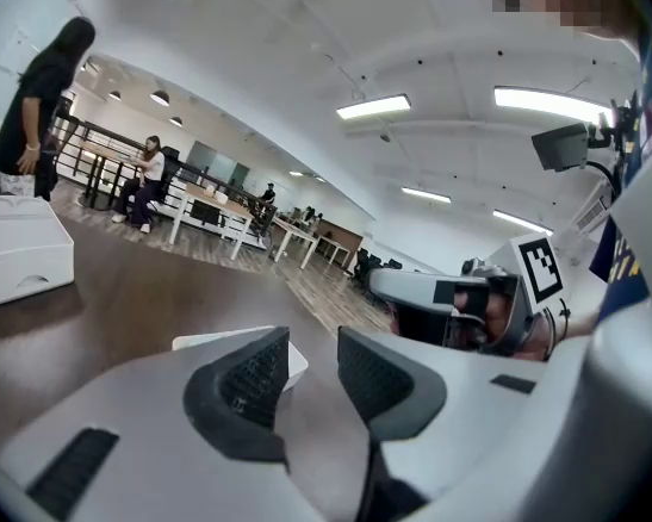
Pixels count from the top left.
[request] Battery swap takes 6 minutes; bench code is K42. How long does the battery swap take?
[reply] 6 minutes.
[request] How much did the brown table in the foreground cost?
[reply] Can't tell from the photo.
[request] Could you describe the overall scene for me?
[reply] This is a wide, tilted view of a large indoor workspace with a white ceiling, bright lights and several tables. Gripper jaws with dark pads reach over a brown table in the foreground. A few people are in the room, some standing nearby and others farther back.
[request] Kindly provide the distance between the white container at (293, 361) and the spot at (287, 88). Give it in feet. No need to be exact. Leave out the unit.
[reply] 14
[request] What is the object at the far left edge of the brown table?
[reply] It is a white box-like object with rounded edges.
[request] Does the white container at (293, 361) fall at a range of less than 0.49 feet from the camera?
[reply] No
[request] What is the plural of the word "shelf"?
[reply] The plural of "shelf" is "shelves".
